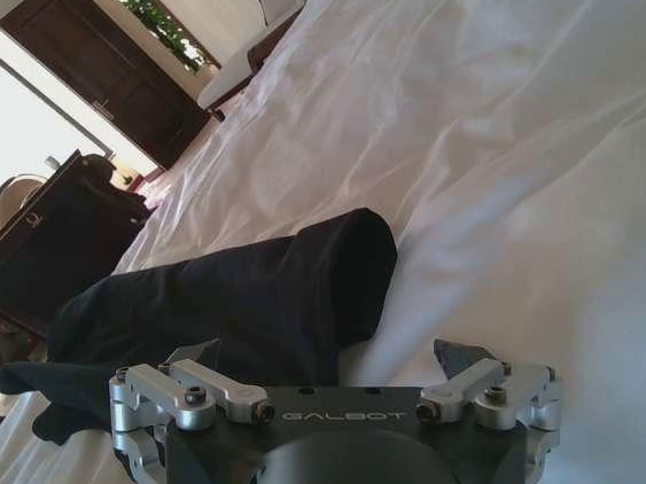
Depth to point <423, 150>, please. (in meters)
The depth is 0.362 m.
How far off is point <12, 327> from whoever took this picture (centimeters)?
320.3 cm or so.
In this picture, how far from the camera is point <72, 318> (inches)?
It's roughly 22.1 in from the lens.
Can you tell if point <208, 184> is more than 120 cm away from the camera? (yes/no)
No.
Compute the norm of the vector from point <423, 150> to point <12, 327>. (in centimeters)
They're about 377.1 cm apart.
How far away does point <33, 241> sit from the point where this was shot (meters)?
2.944 m.
